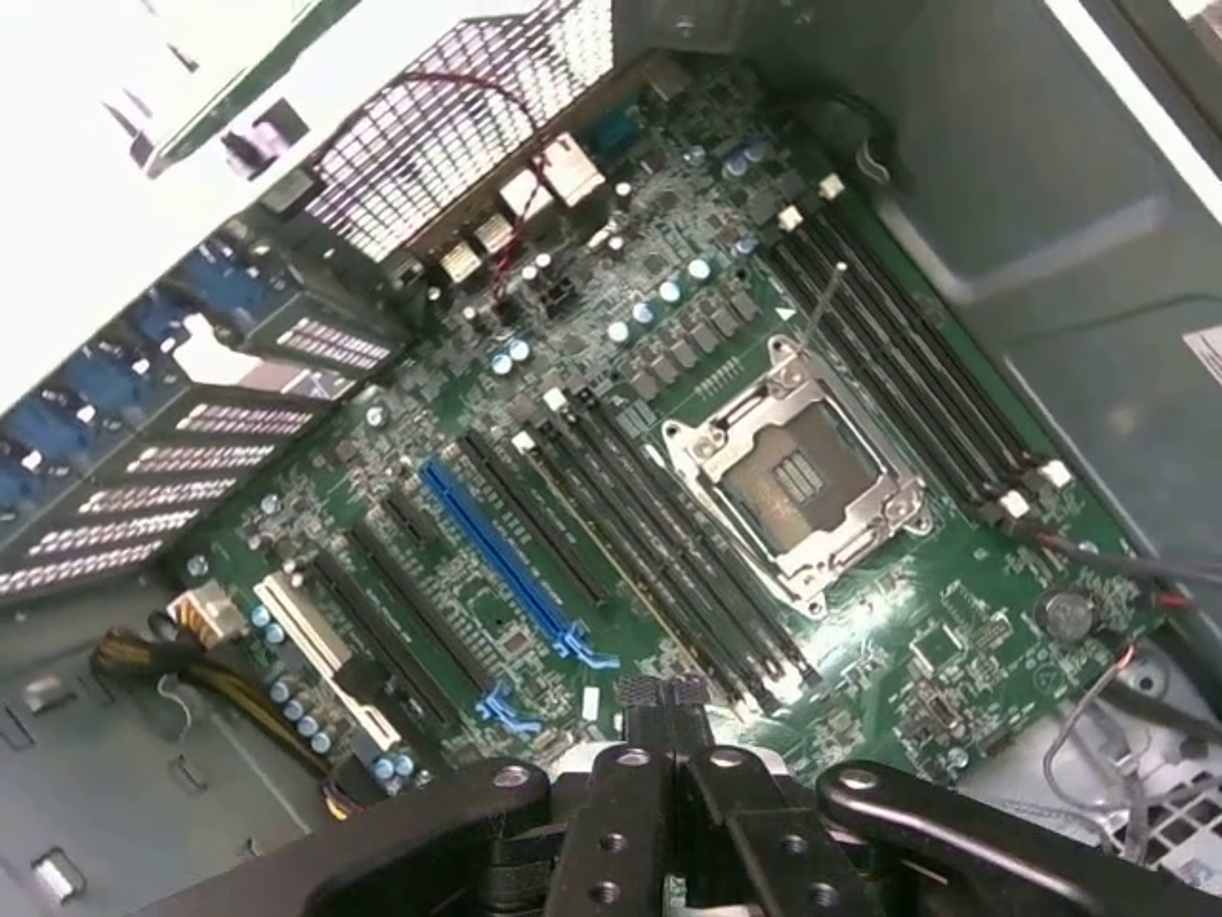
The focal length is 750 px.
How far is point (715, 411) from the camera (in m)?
0.312
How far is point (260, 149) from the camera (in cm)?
16.4
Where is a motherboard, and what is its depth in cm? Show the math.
Position in the image: (701, 440)
Edges: (376, 774), (948, 312)
Size in the image = sqrt((948 - 376)^2 + (774 - 312)^2) = 735 px
True size: about 30.7 cm
Distance = focal length * true size / size in the image = 750 * 30.7 / 735 = 31.3 cm
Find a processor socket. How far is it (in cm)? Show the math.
Position in the image: (791, 467)
Edges: (737, 398), (862, 557)
Size in the image = sqrt((862 - 737)^2 + (557 - 398)^2) = 202 px
True size: about 8.3 cm
Distance = focal length * true size / size in the image = 750 * 8.3 / 202 = 30.8 cm
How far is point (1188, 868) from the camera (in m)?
0.293
